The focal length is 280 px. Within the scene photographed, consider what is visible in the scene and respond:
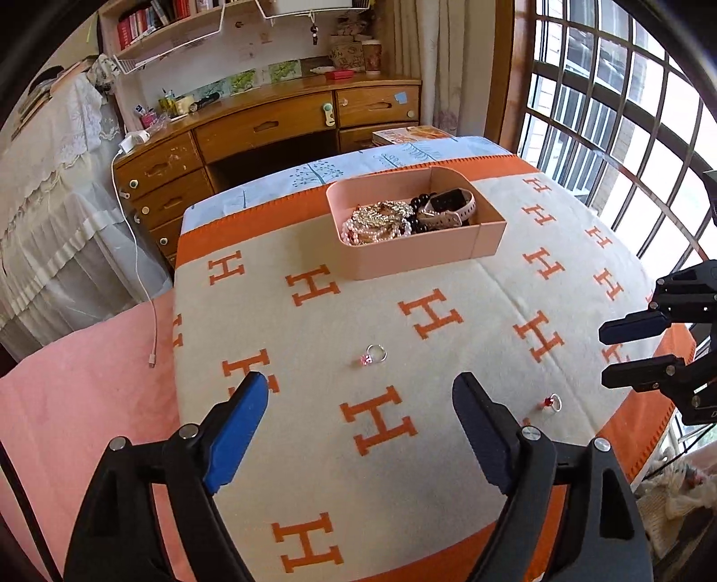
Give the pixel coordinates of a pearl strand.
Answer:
(372, 228)

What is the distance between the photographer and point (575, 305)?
0.241 m

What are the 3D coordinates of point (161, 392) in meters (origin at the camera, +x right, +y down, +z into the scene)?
(-0.307, 0.140, 0.337)

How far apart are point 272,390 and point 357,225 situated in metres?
0.199

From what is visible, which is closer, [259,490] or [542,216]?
[259,490]

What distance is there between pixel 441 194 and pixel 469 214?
51 mm

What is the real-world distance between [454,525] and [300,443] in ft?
0.439

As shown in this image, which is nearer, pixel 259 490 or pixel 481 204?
pixel 259 490

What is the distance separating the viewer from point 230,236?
1.111ft

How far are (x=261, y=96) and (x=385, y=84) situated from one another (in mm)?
444

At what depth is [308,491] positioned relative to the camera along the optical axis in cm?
16.6

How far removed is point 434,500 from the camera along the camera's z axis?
0.156 metres

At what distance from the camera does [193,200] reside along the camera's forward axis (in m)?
0.866

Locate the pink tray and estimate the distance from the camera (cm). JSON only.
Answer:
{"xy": [403, 255], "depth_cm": 26.2}

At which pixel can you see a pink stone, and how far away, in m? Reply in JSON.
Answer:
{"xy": [374, 355], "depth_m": 0.229}

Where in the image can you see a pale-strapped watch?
(448, 208)

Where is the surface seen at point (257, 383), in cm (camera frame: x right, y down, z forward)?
(-4.0, 3.2, 10.2)

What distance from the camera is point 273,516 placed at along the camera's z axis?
0.503ft

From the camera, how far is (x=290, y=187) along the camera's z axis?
0.404 metres

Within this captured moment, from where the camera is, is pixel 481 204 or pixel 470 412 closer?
pixel 470 412

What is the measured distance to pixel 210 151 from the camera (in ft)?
2.476
